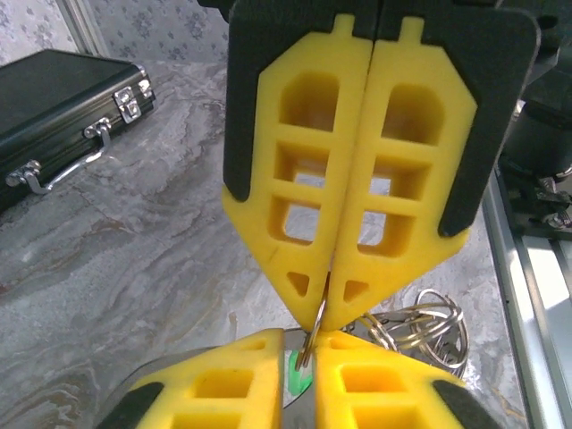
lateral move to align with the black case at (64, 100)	left 25.8 cm
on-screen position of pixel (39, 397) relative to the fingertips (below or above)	below
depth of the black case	38.9 cm
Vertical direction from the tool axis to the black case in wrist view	up
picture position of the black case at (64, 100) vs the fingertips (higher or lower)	higher
